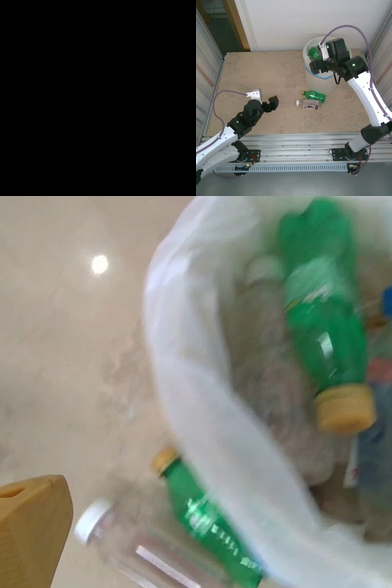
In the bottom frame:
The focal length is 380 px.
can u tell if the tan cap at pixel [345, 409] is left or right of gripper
right

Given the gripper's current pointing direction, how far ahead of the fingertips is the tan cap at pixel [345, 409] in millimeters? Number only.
98

